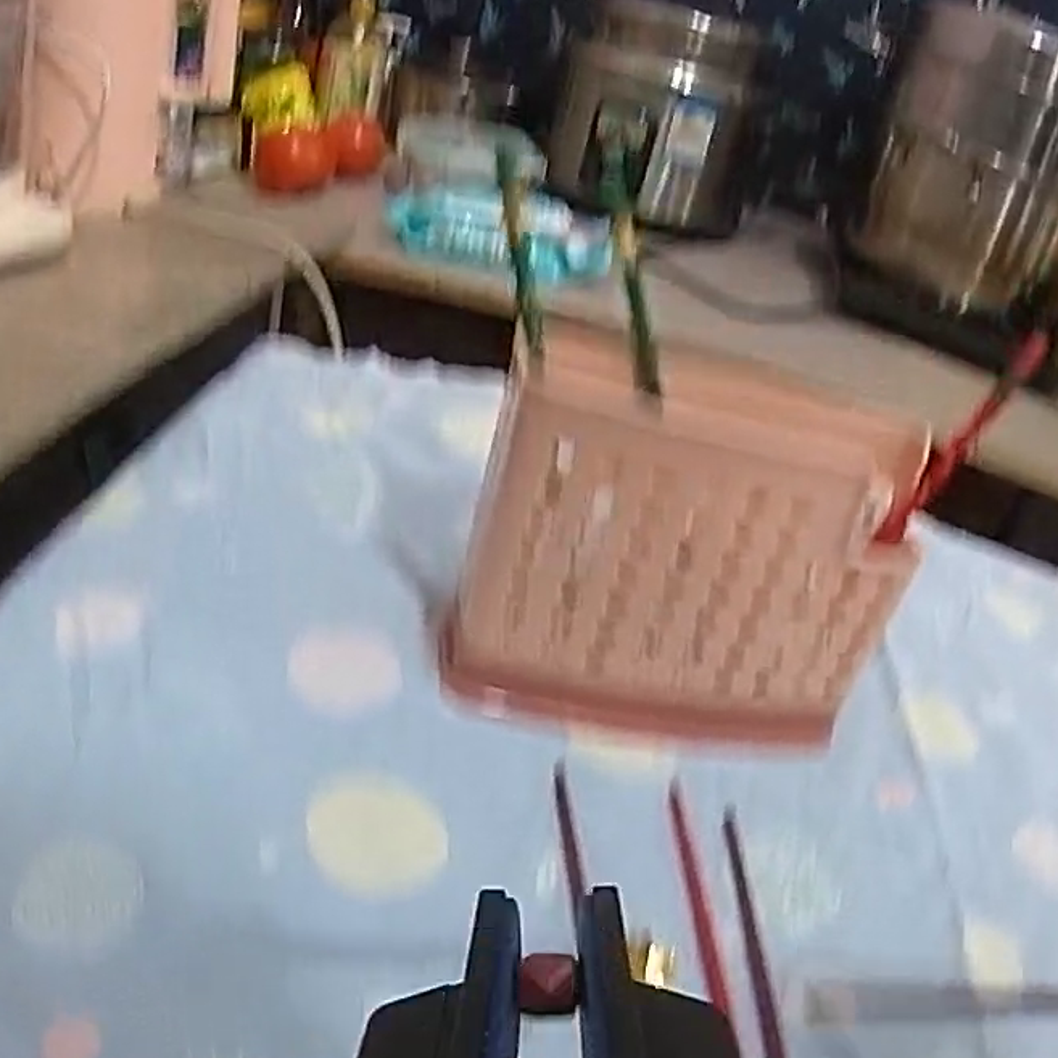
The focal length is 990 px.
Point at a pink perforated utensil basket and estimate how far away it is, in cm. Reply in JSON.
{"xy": [675, 562], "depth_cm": 38.3}
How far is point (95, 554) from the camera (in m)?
0.43
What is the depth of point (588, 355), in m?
0.39
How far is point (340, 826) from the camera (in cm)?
35.6
